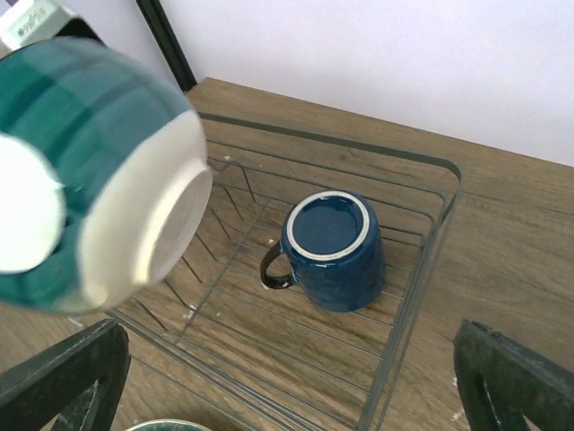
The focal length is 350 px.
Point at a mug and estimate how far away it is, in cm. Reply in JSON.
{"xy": [332, 241], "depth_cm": 28.4}
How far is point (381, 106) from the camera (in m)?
0.51
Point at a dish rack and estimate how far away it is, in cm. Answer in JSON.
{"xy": [280, 363], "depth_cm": 33.9}
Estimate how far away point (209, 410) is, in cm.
32.8
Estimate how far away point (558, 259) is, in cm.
34.0
